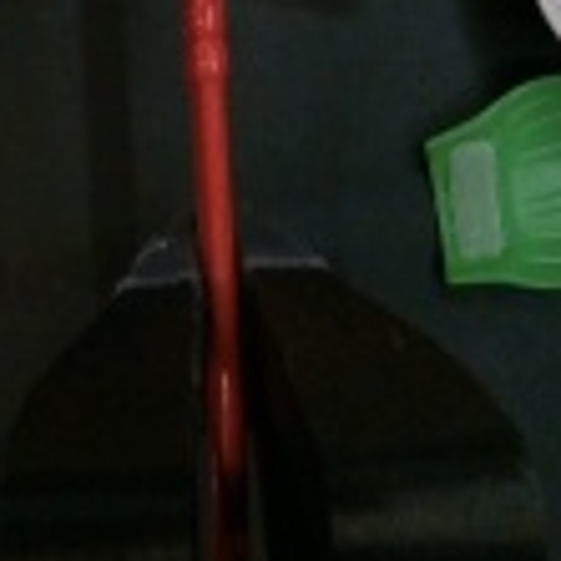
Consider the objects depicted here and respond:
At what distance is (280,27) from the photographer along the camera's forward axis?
0.618 ft

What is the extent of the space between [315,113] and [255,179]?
0.061 feet

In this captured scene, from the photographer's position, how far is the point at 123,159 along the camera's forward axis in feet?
0.627

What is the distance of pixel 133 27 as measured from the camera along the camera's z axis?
0.620 feet

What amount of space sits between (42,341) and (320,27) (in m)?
0.088

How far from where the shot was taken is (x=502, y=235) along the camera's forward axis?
190 mm

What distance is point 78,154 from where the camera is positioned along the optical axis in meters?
0.190

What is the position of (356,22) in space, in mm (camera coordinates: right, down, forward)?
(18, -46, 190)

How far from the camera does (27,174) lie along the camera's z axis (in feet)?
0.622

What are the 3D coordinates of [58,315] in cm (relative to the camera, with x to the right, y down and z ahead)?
(-5.5, 0.7, 19.2)

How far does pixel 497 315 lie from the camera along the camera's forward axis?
0.647 feet

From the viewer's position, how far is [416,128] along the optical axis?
7.59 inches

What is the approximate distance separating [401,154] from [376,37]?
0.071ft

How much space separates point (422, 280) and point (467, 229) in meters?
0.014

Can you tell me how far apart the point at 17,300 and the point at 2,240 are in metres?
0.012

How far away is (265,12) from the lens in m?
0.188

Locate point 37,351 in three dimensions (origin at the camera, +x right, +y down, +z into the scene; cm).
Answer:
(-5.9, 1.3, 19.2)
